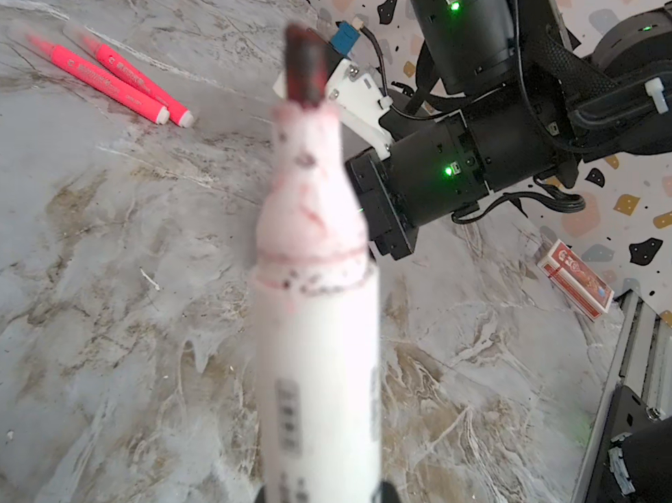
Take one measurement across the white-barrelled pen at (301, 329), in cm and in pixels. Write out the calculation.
Real size ≈ 1.4 cm
Endpoints: (256, 331), (378, 328)
Size in the image = √((378 − 256)² + (331 − 328)²) = 122 px
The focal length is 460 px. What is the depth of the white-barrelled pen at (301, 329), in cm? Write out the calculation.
Distance from the camera = focal length × real size ÷ size in the image = 460 × 1.4 ÷ 122 = 5.3 cm
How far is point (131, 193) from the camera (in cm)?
33.8
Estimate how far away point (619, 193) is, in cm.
62.0
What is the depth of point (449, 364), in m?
0.387
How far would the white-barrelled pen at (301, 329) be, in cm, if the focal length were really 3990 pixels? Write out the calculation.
Distance from the camera = focal length × real size ÷ size in the image = 3990 × 1.4 ÷ 122 = 45.8 cm
